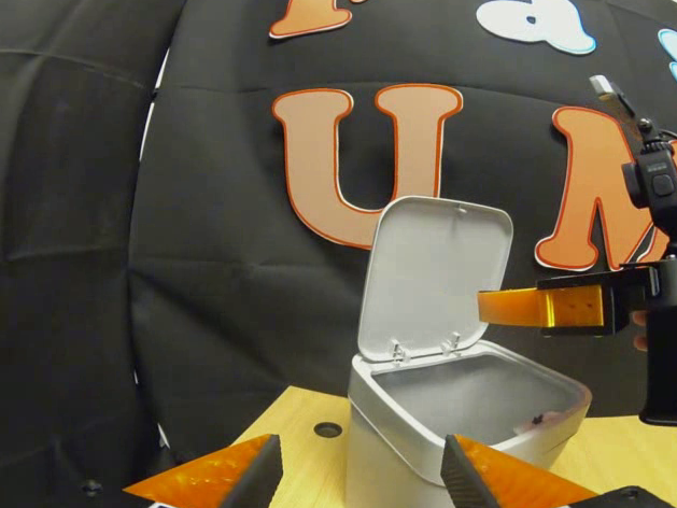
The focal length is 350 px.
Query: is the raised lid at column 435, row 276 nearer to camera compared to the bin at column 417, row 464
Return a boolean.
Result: False
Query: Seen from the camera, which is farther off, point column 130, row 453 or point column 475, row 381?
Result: Point column 130, row 453
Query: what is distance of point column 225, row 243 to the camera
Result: 69.8 cm
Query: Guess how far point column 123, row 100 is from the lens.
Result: 57.1 cm
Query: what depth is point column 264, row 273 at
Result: 70.5 cm
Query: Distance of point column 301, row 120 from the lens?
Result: 63.3 cm
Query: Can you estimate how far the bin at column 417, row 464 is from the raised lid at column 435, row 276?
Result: 25.8 cm
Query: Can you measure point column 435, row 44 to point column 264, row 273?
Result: 64.3 cm
